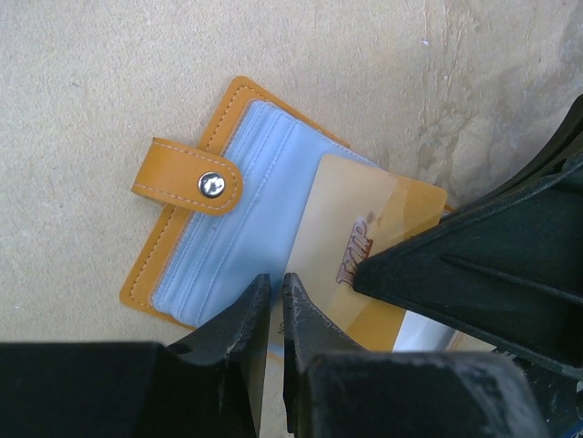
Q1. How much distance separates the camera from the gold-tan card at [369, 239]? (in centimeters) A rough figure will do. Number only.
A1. 15

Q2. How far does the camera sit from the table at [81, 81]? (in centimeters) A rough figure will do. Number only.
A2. 13

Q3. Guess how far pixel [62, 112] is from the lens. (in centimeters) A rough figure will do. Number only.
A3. 13

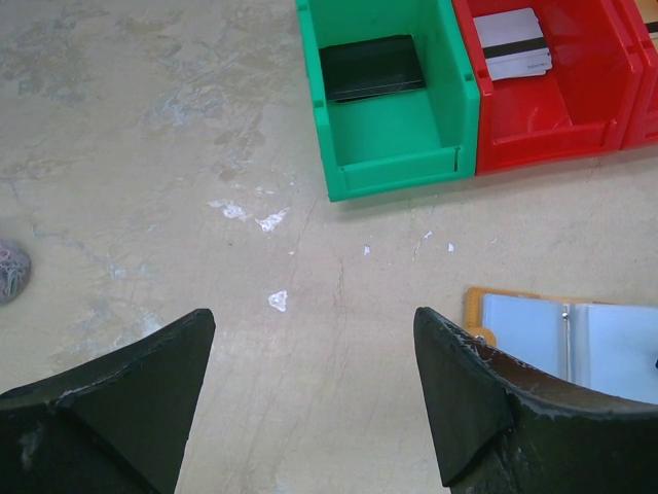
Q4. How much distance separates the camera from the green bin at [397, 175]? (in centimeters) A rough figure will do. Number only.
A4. 32

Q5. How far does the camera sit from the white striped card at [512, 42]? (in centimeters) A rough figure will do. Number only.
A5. 37

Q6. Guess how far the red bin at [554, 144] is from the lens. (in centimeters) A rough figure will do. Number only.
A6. 32

